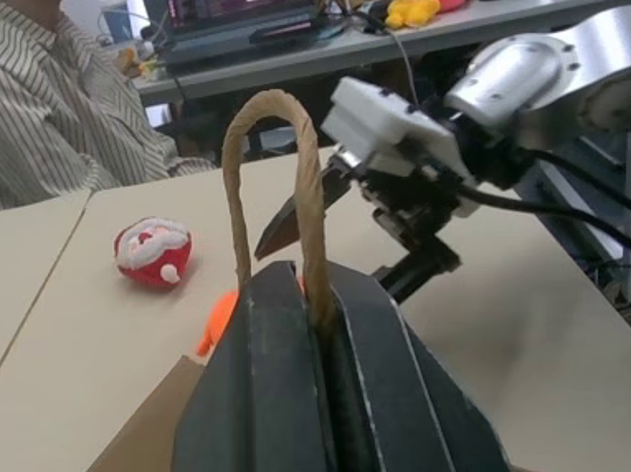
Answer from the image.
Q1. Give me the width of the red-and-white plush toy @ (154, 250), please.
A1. 6.4 centimetres.

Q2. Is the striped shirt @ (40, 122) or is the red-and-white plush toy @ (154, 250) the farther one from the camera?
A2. The striped shirt.

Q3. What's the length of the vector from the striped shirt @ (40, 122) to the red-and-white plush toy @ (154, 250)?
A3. 42.6 centimetres.

